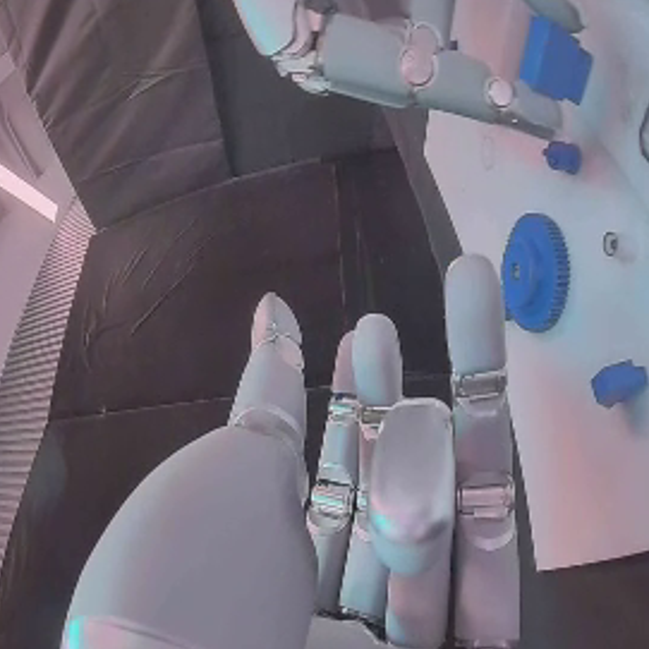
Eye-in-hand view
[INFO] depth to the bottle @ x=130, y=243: Not found
[INFO] the spot at x=221, y=173 depth from viewpoint: 1.26m
[INFO] the spot at x=99, y=389 or the blue gear @ x=537, y=269 nearer camera: The blue gear @ x=537, y=269
